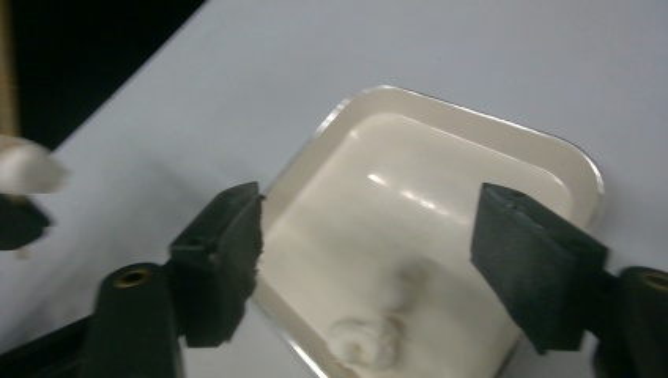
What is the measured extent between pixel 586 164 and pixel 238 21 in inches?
14.52

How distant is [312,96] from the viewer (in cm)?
27.0

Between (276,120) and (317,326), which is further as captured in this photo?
(276,120)

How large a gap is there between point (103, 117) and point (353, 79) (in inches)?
12.21

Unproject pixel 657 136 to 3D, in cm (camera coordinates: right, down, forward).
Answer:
(15.3, -2.5, 16.1)

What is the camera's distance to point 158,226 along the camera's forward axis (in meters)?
0.26

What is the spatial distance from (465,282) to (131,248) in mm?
240

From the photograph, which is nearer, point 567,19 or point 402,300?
point 402,300

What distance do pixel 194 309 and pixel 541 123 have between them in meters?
0.19

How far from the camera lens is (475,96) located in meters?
0.21

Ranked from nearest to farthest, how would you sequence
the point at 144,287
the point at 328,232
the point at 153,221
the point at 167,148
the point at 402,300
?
the point at 144,287
the point at 402,300
the point at 328,232
the point at 153,221
the point at 167,148

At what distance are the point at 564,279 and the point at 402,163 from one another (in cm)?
14.3

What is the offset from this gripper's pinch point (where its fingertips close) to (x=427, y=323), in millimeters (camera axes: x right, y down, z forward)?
(34, 55, 44)

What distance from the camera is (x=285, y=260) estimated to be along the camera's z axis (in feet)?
0.66

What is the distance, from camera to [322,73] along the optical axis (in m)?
0.28

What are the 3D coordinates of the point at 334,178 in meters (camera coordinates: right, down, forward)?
(0.001, -0.006, 0.219)

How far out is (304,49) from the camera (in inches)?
12.11

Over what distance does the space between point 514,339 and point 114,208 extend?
1.021 ft

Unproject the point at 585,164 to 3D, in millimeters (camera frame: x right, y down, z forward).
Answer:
(111, -11, 150)

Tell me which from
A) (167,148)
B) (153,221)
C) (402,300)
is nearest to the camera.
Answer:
(402,300)

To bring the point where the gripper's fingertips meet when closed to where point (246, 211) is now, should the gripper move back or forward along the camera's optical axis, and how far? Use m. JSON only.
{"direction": "back", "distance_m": 0.028}

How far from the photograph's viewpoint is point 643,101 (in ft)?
0.56

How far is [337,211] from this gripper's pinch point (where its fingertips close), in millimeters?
94

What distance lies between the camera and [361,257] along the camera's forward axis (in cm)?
18.5

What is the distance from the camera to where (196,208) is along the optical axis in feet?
0.84

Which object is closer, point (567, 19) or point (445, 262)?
point (445, 262)

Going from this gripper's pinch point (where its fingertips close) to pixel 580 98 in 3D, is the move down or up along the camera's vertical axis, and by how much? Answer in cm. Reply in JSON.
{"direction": "up", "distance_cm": 5.6}
